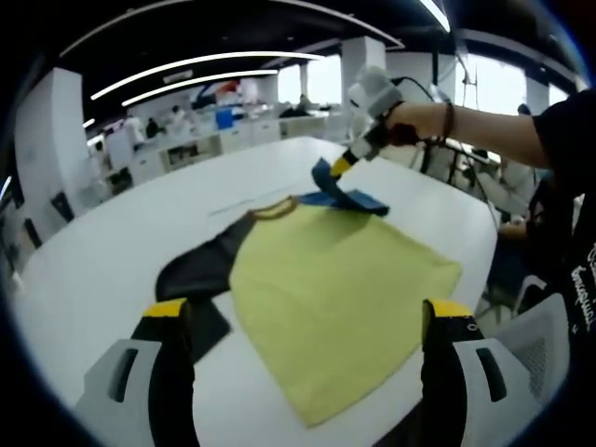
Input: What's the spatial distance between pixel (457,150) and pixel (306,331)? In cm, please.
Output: Approx. 82.7 cm
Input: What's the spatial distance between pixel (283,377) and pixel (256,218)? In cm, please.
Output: Approx. 34.5 cm
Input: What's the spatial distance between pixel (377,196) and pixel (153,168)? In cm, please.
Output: Approx. 227.5 cm
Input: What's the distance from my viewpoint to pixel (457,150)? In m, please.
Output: Approx. 0.589 m
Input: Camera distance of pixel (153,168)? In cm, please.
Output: Approx. 167.8 cm
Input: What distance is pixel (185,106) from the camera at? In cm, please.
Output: Approx. 476.4 cm
